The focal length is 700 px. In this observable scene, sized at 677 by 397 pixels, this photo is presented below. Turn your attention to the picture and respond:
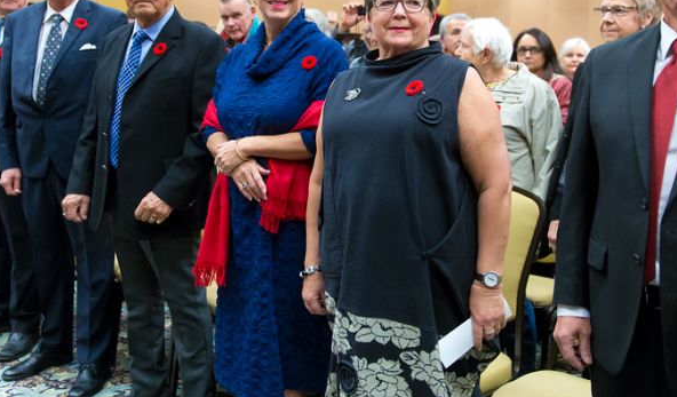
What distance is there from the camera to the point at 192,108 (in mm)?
2533

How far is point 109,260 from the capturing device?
3.05 meters

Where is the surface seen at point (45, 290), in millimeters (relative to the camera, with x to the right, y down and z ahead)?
(-1315, 409, 3276)

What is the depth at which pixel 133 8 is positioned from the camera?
8.45 feet

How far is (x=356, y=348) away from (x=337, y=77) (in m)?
0.71

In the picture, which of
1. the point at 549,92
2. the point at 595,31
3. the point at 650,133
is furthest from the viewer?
the point at 595,31

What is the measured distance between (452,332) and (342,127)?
1.83 feet

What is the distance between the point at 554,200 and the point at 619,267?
125cm

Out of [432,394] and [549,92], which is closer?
[432,394]

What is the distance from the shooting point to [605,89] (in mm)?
1312

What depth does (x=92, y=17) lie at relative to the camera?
311 centimetres

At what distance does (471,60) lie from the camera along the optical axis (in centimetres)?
326

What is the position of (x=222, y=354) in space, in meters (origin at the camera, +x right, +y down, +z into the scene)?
(-0.37, 0.50, 2.31)

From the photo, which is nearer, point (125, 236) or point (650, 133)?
point (650, 133)

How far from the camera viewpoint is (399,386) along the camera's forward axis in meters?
1.67

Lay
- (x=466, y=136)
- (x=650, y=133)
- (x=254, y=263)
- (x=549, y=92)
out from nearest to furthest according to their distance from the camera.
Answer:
(x=650, y=133)
(x=466, y=136)
(x=254, y=263)
(x=549, y=92)

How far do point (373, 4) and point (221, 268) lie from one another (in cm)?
99

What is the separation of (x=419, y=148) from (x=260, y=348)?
91 cm

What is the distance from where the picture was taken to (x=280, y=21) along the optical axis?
2.16 metres

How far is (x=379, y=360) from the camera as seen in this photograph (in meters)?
1.68

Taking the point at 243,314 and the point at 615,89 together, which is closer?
the point at 615,89

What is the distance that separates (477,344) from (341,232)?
43cm

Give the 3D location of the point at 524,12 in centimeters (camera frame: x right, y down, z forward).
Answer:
(455, -456, 1664)
